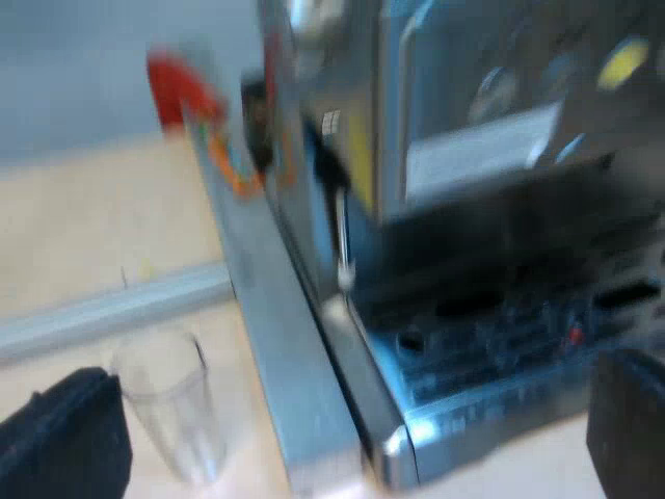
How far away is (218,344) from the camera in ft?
1.75

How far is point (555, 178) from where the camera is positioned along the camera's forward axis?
0.48 m

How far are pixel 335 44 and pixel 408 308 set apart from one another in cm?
23.9

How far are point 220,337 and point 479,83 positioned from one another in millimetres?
355

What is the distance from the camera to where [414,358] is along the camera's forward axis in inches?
17.46

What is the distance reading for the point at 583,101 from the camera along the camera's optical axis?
0.28 metres

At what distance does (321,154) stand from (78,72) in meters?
0.61

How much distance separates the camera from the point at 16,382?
51.9 centimetres

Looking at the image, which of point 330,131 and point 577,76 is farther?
point 330,131

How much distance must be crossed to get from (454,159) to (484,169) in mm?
18

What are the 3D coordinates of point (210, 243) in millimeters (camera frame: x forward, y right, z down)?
(616, -128, -21)

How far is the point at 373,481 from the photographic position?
0.44m

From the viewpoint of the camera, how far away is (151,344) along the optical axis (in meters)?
0.40

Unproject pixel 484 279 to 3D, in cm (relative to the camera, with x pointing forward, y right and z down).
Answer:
(49.1, 11.2, 1.1)

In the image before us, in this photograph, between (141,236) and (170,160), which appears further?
(170,160)

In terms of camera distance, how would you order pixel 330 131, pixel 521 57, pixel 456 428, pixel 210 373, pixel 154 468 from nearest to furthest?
pixel 521 57 < pixel 330 131 < pixel 456 428 < pixel 154 468 < pixel 210 373

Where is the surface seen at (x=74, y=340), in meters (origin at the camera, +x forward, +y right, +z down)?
(0.530, -0.222, 0.063)

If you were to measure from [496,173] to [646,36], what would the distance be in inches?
3.19

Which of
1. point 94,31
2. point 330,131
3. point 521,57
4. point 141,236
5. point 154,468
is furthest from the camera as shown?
point 94,31

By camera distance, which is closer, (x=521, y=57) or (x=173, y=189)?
(x=521, y=57)

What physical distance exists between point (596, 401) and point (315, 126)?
12.12 inches

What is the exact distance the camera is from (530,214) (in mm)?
496

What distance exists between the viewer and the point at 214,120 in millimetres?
667
